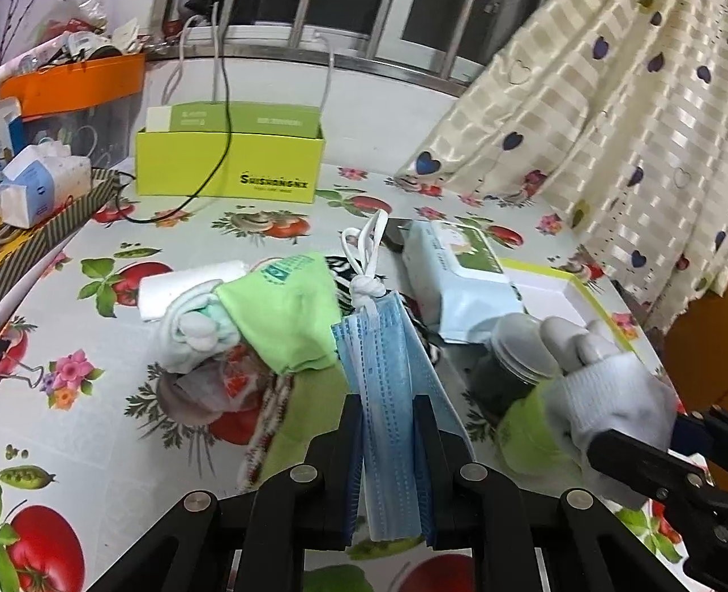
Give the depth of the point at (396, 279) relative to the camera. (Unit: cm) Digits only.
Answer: 37.6
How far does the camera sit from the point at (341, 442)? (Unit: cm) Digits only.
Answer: 9.1
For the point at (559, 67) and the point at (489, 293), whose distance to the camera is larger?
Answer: point at (559, 67)
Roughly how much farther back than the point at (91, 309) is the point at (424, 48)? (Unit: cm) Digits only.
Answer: 31.9
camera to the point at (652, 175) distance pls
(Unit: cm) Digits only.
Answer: 60.1
